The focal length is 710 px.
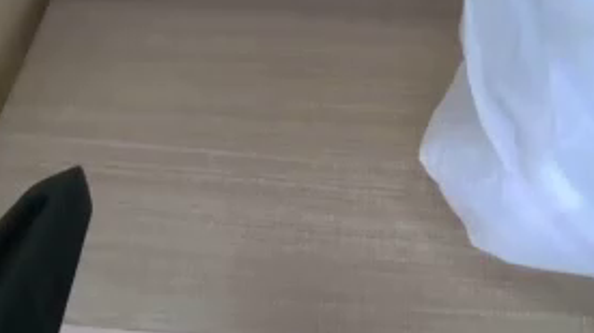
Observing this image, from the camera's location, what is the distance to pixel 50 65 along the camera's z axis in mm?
488

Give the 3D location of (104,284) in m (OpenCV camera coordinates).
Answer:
(-0.110, 0.068, 0.388)

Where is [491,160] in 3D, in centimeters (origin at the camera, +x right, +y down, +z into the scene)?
(10.3, -0.3, 37.4)

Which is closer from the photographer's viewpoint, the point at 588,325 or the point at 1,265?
the point at 1,265

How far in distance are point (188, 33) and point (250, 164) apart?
0.130 metres

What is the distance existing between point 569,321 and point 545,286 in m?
0.024

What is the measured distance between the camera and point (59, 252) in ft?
0.371

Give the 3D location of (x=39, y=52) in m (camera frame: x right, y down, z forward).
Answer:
(-0.183, -0.080, 0.495)

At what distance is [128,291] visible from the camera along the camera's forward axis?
0.386 m

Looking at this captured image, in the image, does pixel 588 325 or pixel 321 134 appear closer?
pixel 588 325

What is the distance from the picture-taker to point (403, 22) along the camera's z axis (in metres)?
0.525

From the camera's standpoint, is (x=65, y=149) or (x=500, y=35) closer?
(x=500, y=35)

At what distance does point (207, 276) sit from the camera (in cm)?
39.2

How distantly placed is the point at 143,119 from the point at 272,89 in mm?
89

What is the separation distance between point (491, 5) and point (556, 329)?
185mm

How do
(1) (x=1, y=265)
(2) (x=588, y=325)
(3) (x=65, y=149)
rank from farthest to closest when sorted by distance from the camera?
(3) (x=65, y=149)
(2) (x=588, y=325)
(1) (x=1, y=265)

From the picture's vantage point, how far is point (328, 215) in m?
0.418

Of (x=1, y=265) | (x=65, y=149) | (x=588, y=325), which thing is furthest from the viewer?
(x=65, y=149)

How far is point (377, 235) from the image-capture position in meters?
0.412

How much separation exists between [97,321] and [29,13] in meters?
0.265

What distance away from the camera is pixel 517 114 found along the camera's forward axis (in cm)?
37.3

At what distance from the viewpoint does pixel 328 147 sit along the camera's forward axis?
0.450m

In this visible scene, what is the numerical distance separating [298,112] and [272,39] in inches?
2.86
